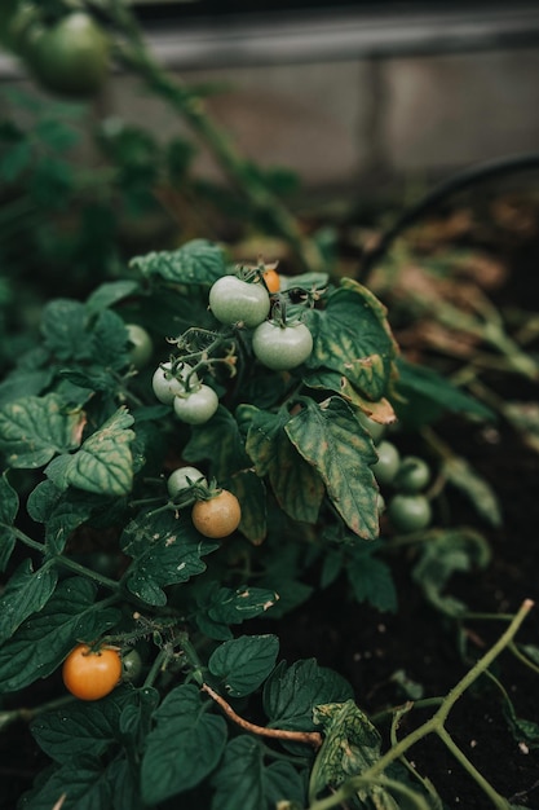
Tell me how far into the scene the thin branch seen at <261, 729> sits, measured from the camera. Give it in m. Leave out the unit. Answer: 0.449
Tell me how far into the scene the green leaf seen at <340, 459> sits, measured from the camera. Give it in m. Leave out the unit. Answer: 0.466
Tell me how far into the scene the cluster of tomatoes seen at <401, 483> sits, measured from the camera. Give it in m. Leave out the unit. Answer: 0.587
